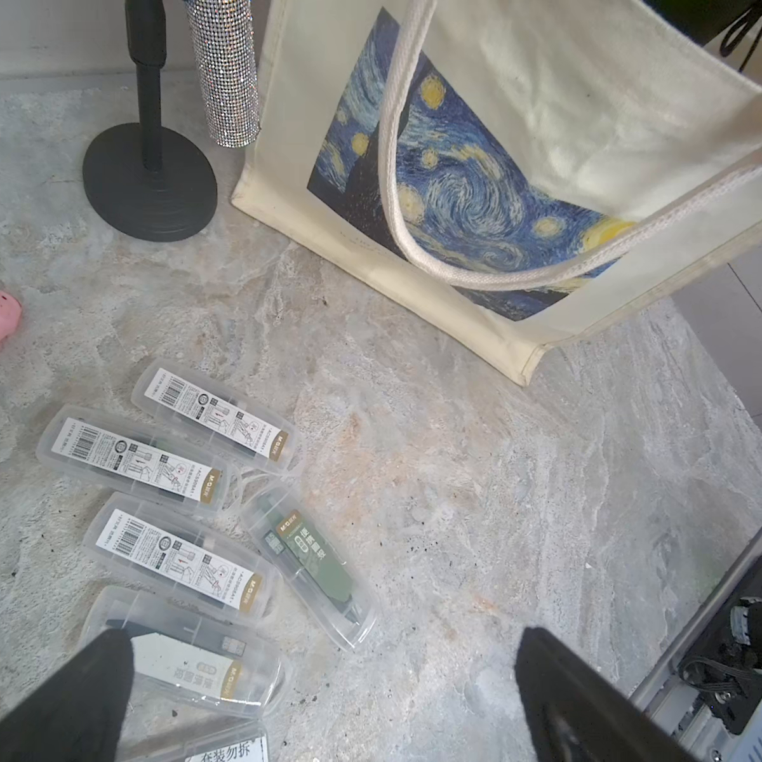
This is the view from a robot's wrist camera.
Would the canvas bag near [572, 120] mostly fit inside a crop of the image's right half? Return JSON.
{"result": "yes"}
Suppose the picture is rotated 270 degrees clockwise. Is the black stand near [149, 176] then in the top or bottom half? Return JSON.
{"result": "bottom"}
